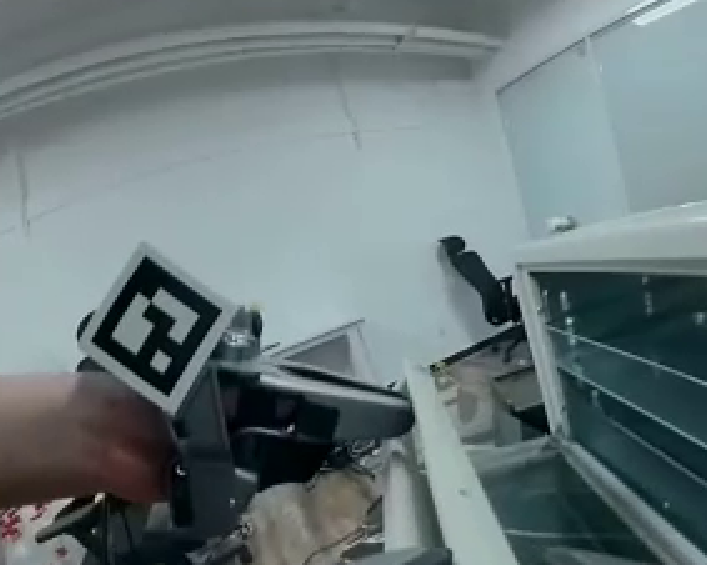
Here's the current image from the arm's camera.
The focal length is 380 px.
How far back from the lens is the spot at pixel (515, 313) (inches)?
Approximately 118.1in.
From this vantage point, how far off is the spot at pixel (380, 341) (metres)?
Approximately 3.158m.
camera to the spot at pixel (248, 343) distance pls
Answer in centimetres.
Approximately 23.5cm.
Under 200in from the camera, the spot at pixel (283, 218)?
Yep.
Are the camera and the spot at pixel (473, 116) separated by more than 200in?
Nope.
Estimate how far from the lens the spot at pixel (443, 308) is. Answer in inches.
Approximately 132.6in.
